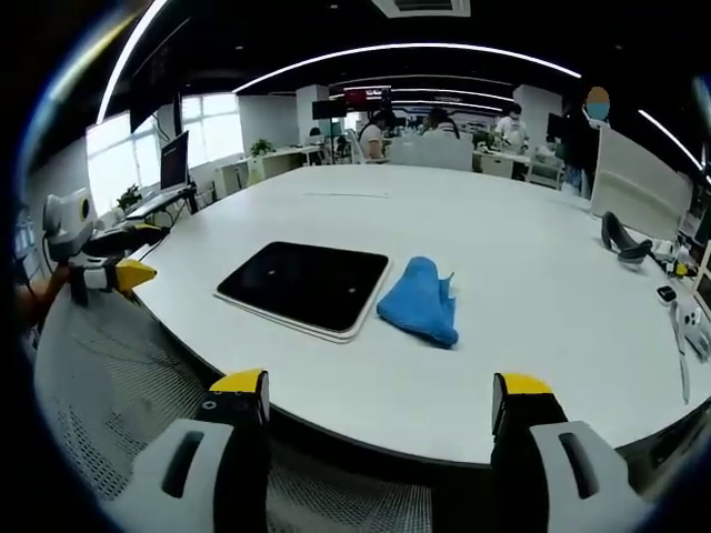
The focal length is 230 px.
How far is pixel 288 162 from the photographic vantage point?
389.5 centimetres

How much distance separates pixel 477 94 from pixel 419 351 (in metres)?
6.452

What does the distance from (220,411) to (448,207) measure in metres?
0.584

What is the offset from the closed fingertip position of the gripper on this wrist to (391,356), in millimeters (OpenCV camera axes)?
(10, 23, 75)

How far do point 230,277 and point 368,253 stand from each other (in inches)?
8.49

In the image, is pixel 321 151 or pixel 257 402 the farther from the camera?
pixel 321 151

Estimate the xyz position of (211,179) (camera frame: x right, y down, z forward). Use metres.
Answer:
(-3.412, -1.996, 4.003)

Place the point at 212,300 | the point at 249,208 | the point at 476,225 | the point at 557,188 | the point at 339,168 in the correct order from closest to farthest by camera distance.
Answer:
the point at 212,300
the point at 476,225
the point at 249,208
the point at 339,168
the point at 557,188

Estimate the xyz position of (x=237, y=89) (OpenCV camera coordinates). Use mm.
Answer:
(-3138, -4353, 3684)

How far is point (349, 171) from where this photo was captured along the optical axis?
1011mm

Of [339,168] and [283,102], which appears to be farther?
[283,102]

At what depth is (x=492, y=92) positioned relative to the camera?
3.896 m

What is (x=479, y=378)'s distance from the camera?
0.566ft

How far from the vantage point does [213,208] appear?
0.725 meters

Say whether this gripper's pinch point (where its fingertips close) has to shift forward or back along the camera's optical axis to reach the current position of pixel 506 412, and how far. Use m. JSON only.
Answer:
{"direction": "back", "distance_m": 0.059}

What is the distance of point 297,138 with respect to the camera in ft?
19.466

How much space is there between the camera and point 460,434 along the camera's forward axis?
0.133 meters

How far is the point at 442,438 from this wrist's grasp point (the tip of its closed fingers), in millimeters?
80

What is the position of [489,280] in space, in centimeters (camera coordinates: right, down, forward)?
(16.4, 1.3, 28.8)

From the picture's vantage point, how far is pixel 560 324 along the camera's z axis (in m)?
0.205

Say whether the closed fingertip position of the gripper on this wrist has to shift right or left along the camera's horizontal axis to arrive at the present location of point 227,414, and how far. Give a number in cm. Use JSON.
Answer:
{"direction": "left", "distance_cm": 6.4}

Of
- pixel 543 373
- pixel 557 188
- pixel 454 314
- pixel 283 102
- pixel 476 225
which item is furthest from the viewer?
pixel 283 102

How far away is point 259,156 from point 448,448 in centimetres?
467.4

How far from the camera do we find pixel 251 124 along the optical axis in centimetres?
456.0

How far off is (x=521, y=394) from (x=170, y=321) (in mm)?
386

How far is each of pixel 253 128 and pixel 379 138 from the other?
472.8 cm

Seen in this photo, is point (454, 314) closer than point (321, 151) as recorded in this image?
Yes
